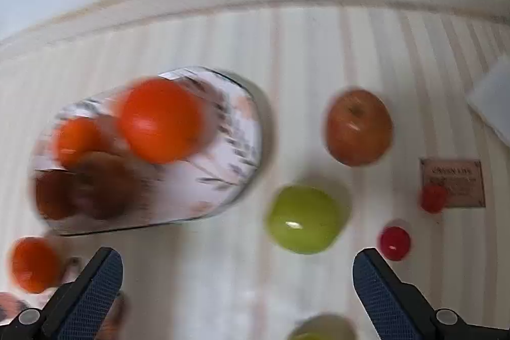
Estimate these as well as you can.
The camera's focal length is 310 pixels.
If the green apple at column 305, row 219 started tipping sideways toward the small brown card at column 452, row 184, which side of the green apple at column 305, row 219, left or right as the camera sees it, would need a brace? Format: JSON
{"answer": "right"}
Starting above the small brown card at column 452, row 184, does the gripper need to move left in the image to reach the green apple at column 305, row 219? Format: JSON
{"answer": "yes"}
To drag a selection box from the center of the small brown card at column 452, row 184 to the center of the red-brown apple at column 360, row 127 in top-origin pixel coordinates, would the y displacement be negative or positive? Format: JSON
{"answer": "negative"}
